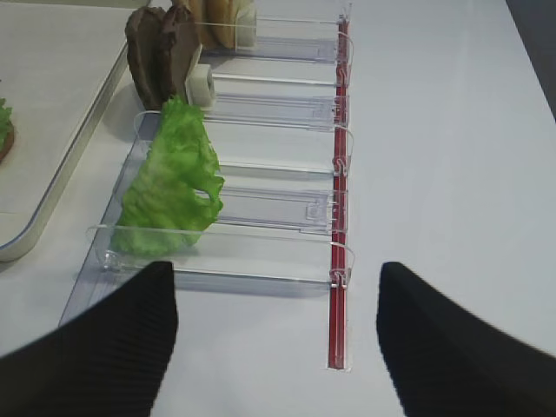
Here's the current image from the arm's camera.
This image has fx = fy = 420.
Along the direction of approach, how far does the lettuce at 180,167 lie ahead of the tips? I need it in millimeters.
163 millimeters.
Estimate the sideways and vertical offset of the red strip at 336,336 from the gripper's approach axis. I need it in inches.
1.5 inches to the right / 4.8 inches down.
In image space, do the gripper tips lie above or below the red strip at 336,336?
Above.
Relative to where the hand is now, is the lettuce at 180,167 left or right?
Left.
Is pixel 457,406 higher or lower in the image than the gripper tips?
Lower.
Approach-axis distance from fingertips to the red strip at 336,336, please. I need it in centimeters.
12.3 centimeters.
